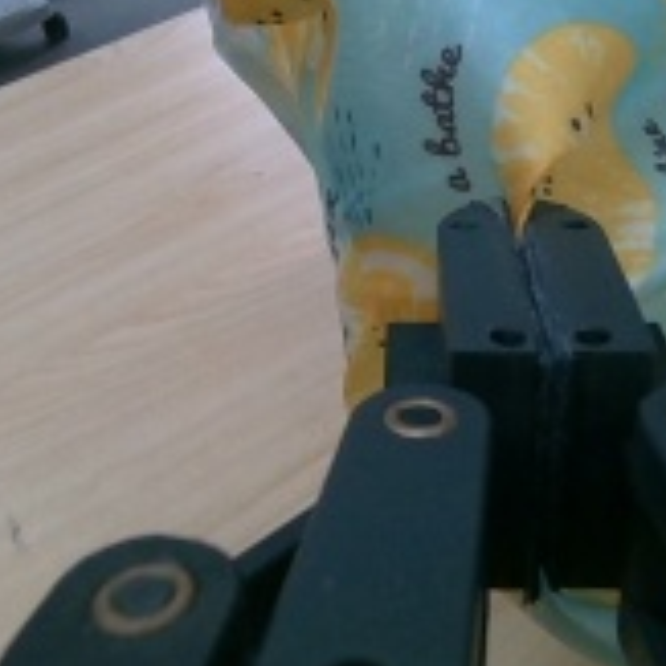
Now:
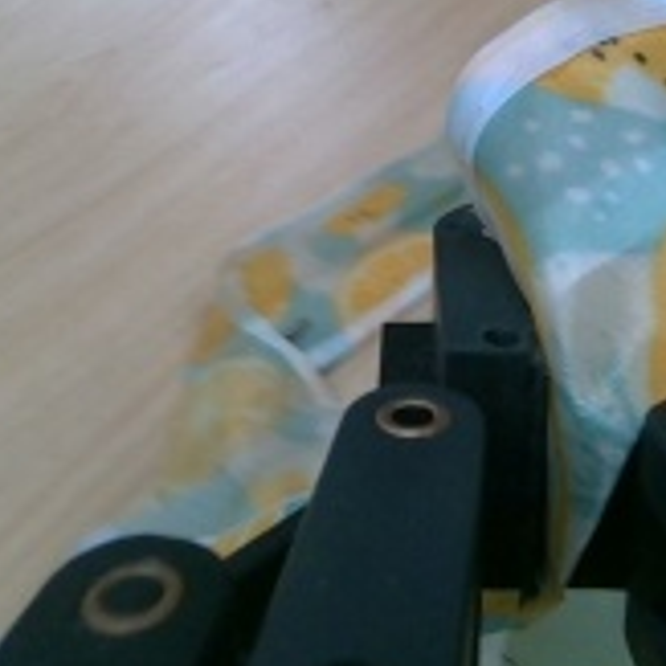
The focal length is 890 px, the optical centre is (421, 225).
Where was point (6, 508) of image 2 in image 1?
[320, 431]
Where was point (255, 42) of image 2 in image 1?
hidden
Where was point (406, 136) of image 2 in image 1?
out of view
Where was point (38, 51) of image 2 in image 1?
hidden
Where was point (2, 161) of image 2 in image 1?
hidden
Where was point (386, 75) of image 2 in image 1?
out of view
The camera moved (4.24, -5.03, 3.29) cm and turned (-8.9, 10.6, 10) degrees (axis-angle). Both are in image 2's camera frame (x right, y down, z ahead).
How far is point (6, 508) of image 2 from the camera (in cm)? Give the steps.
Same point in image 1: (320, 431)
Lens distortion: small
With the camera's turn undone = (320, 431) rotated by (8.9, -10.6, -10) degrees = (179, 323)
Shift in y = 323 - 508 = -185 px
Pixels from centre = 323 - 225 = 98 px
Depth = (focal length * move down - pixels from centre * move ahead) / shift = (890 * (-5.03) - 98 * 3.29) / (-185) = (-4476.7 - 322.42) / (-185) = -4799.12 / (-185) = 25.9 cm
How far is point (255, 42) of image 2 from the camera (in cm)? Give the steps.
Same point in image 1: hidden, so can't triangulate
Estimated depth: about 38.3 cm
